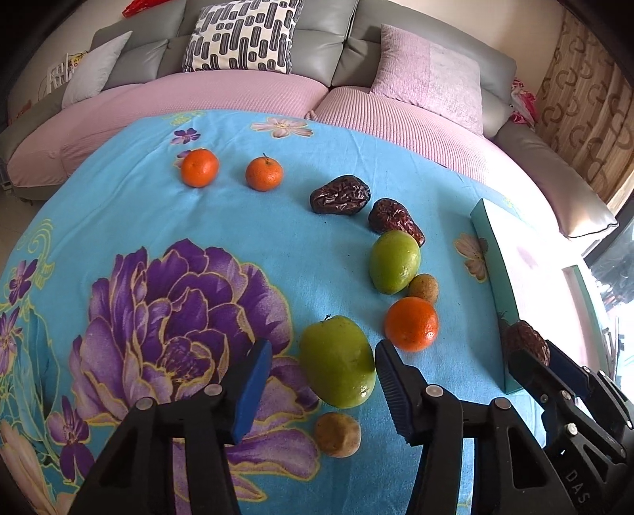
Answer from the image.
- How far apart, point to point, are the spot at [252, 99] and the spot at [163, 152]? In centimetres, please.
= 26.5
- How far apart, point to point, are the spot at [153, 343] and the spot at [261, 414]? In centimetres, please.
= 7.6
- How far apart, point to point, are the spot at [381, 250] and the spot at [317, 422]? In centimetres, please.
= 11.8
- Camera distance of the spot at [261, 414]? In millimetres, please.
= 113
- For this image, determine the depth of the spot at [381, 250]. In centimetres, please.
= 16.6
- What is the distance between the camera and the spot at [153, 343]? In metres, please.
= 0.116
